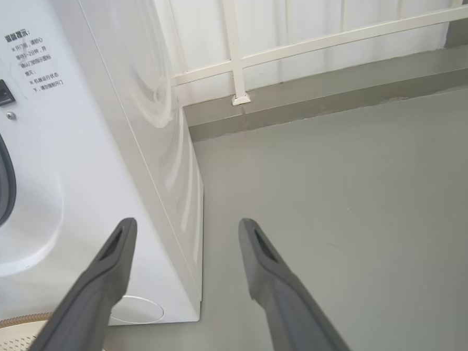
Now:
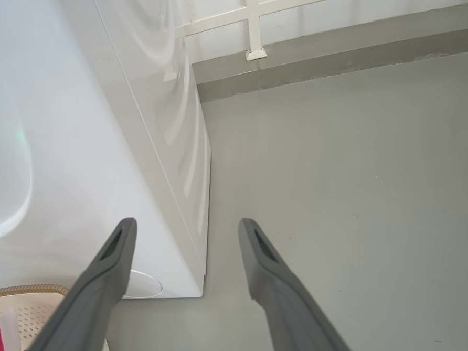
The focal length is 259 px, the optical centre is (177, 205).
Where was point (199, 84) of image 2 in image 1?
[191, 126]
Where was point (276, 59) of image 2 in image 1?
[259, 104]
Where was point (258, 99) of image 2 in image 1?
[244, 139]
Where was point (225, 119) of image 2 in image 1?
[216, 157]
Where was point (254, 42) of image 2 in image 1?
[238, 89]
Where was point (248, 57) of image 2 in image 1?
[234, 102]
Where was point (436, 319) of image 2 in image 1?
[402, 333]
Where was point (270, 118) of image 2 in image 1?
[255, 156]
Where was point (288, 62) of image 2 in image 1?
[269, 106]
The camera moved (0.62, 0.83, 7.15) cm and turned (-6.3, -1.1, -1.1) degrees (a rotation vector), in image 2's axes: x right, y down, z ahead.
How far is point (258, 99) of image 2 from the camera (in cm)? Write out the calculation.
Same point in image 1: (244, 139)
Lens distortion: small
Without the rotation = (244, 139) rotated by (6.3, 1.1, 1.1) degrees = (253, 109)
Shift in y = 109 - 99 = 10 px
Pixels from centre = 109 - 205 = -96 px
Depth = (focal length · move down - pixels from centre · move ahead) / shift = (259 · 0.83 - (-96) · 7.15) / 10 = (214.97 - (-686.4)) / 10 = 901.37 / 10 = 90.1 cm
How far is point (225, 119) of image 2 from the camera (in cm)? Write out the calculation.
Same point in image 1: (216, 157)
Lens distortion: small
Without the rotation = (216, 157) rotated by (6.3, 1.1, 1.1) degrees = (223, 127)
Shift in y = 127 - 119 = 8 px, too small to triangulate
Estimated depth ≈ 87.0 cm
